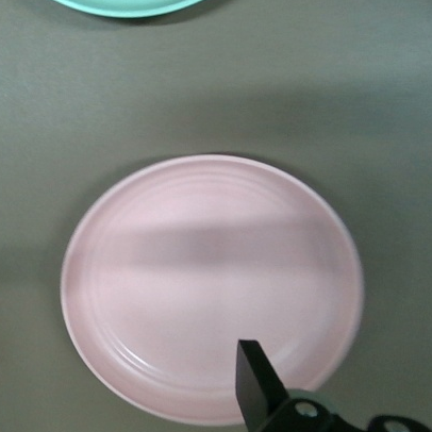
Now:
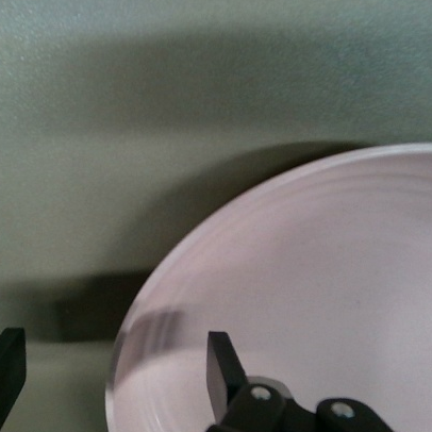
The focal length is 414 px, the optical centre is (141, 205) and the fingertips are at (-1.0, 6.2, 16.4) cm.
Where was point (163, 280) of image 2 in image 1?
[86, 233]
